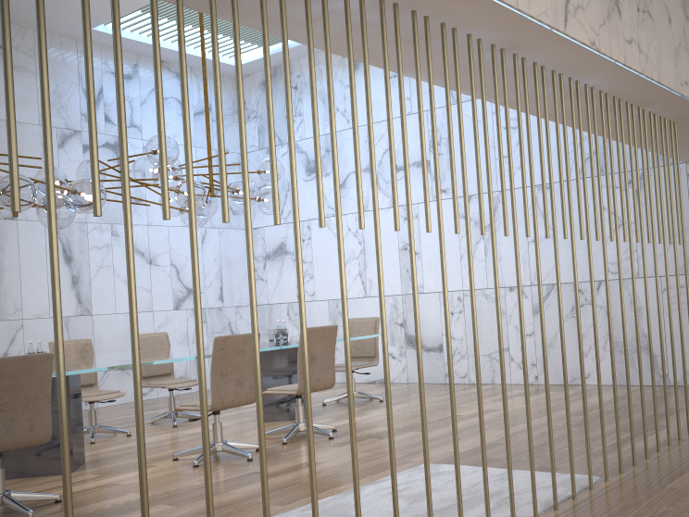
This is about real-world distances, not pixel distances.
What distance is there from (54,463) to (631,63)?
5064 mm

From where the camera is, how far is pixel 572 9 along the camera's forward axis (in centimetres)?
437

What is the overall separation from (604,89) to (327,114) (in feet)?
23.9

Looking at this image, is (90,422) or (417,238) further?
(417,238)

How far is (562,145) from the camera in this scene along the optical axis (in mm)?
10074

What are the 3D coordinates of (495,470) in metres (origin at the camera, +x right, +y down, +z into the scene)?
(1.00, 1.40, 5.38)

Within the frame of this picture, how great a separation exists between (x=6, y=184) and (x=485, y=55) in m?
3.55

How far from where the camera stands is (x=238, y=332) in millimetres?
13183

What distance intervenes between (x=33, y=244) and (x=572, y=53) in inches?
315

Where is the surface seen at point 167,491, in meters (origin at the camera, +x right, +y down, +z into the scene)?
(-1.19, 1.56, 5.50)

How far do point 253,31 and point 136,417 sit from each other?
1009cm

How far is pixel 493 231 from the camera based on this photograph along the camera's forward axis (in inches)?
160

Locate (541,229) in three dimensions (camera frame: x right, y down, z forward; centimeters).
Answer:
(247, -36, 1025)

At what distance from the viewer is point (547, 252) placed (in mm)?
10189

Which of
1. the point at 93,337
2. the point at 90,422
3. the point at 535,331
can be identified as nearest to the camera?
the point at 90,422

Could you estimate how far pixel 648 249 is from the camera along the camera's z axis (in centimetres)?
940

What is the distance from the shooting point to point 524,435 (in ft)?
21.9

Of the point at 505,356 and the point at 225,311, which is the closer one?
the point at 505,356

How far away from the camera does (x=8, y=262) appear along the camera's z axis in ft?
33.8

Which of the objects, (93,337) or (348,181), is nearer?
(93,337)

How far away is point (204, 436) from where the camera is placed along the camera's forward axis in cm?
252

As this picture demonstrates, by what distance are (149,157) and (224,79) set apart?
267 inches

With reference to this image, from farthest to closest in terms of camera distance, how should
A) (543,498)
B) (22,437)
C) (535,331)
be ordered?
1. (535,331)
2. (22,437)
3. (543,498)
